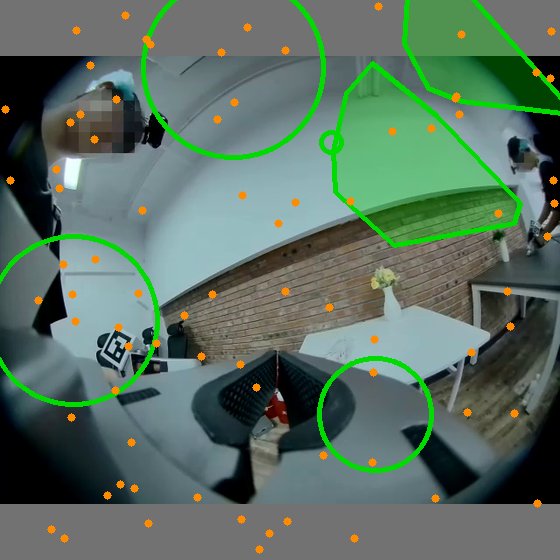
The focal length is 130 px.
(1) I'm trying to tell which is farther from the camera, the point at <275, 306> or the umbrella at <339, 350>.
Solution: The point at <275, 306>.
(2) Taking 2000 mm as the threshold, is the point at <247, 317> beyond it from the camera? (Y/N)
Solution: N.
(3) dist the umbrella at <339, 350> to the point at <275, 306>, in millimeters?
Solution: 589 mm.
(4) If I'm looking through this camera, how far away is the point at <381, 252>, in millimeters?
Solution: 735 mm.
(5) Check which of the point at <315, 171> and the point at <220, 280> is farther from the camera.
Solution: The point at <220, 280>.
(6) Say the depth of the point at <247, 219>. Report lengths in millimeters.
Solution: 918 mm.
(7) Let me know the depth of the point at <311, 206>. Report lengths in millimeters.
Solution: 758 mm.
